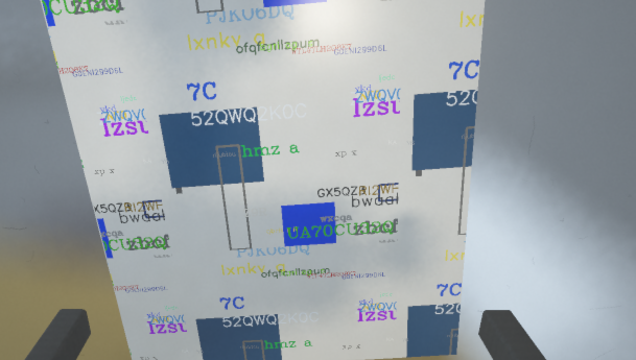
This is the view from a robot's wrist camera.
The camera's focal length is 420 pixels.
How far away does the book located at x=272, y=119 sit from the point where this was shot? (Unit: metres)
It's 0.17 m away.
How far away does the spot at pixel x=360, y=254 sit from the point where this was shot? (Unit: metres)
It's 0.19 m away.
How far away does the spot at pixel x=348, y=293 sit from the point where this was shot? (Unit: metres)
It's 0.20 m away.
How far away does the spot at pixel x=344, y=268 sit from the point where this was shot? (Unit: metres)
It's 0.20 m away.
How far away does the spot at pixel x=345, y=325 sit from the point where this was shot? (Unit: metres)
It's 0.21 m away.
